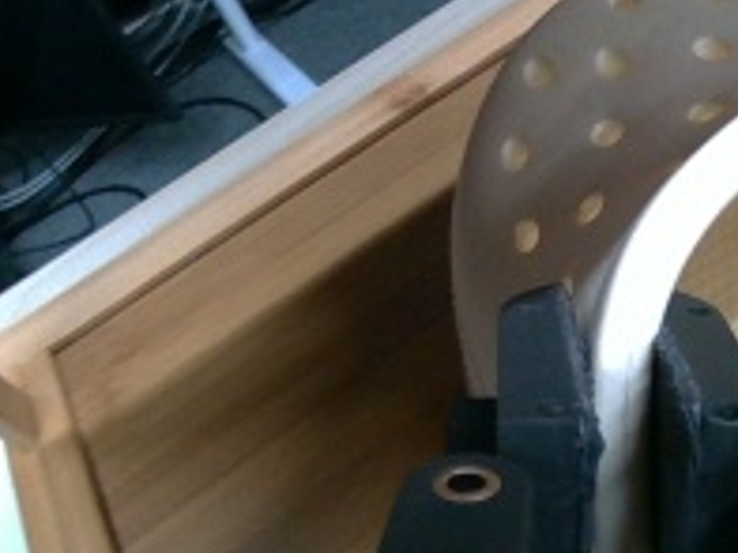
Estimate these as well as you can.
1. I'd like the distance from the camera to pixel (224, 205). I need it in cm. Number only.
29.1
2. I need to know if pixel (250, 118) is closer than 80cm to the camera.
no
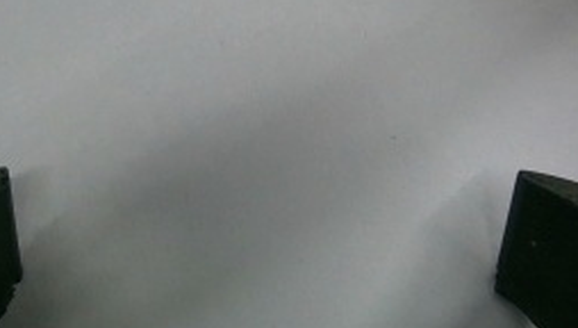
3. I'd like the distance from the camera to pixel (174, 306). I need it in cm. Number only.
10.4
4. I need to know if pixel (378, 151) is closer than 7cm to the camera.
no
